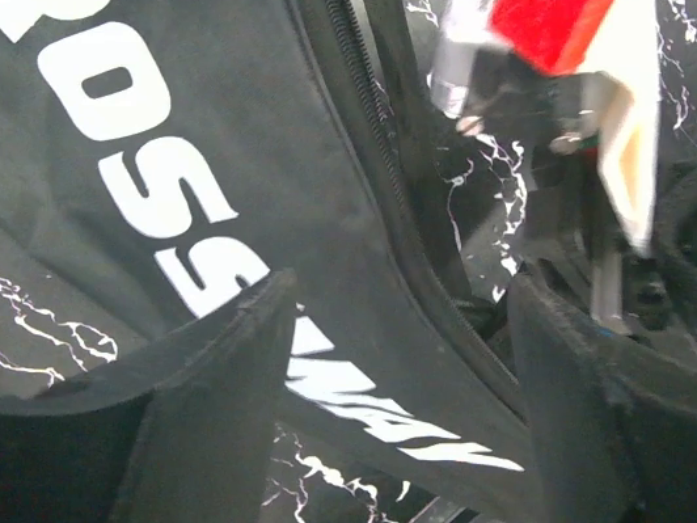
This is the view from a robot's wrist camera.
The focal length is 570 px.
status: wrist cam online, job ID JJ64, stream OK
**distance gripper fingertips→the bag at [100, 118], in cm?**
about 15 centimeters

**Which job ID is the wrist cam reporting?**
The job ID is JJ64.

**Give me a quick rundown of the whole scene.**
A black zippered item with big white lettering lies on a black surface with white marble-like veins. Two dark gripper fingers reach in from the bottom. At the upper right there's a blurry cluster with a bright red block-like part, a pale piece and some dark hardware.

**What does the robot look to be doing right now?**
The gripper seems to be working with a black zippered item, but the exact task isn't clear from this one frame.

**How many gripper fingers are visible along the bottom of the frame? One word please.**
Two

